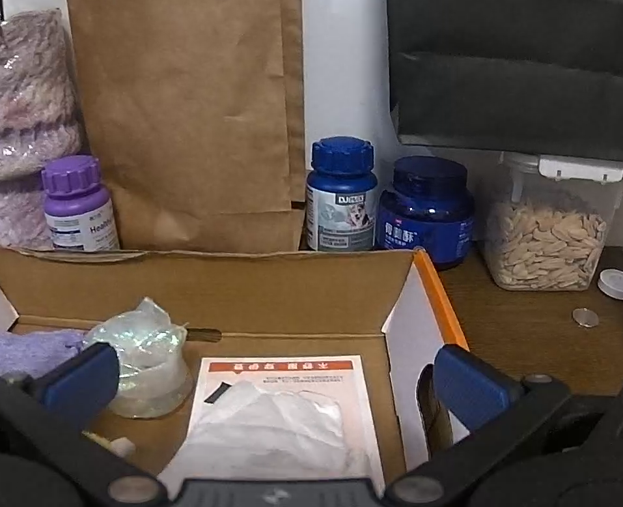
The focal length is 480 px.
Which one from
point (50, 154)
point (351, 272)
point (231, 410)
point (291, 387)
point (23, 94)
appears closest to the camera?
point (231, 410)

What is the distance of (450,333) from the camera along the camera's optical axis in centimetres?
23.2

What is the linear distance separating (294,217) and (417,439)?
0.238 m

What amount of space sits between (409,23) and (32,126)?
12.73 inches

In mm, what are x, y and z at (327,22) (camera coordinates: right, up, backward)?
(16, 206, -399)

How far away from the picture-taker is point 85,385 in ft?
0.343

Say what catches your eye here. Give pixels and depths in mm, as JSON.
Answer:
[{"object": "white crumpled packet", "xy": [277, 421], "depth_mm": 227}, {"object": "seed jar", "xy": [551, 232], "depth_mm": 358}, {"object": "box", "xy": [212, 265], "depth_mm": 309}, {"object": "pouch", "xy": [10, 356], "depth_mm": 235}]

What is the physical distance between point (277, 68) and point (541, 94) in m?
0.203

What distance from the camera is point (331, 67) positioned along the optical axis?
16.52 inches

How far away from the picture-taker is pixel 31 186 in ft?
1.306

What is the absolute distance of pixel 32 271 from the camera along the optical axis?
315mm

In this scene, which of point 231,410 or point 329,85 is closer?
point 231,410

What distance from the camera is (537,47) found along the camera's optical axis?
0.941 feet

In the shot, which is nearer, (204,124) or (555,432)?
(555,432)

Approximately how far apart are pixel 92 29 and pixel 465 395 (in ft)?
1.363

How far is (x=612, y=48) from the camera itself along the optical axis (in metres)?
0.276

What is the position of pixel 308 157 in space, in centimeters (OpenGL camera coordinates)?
(-0.3, 9.1, -45.2)

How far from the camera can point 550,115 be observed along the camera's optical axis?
0.996ft
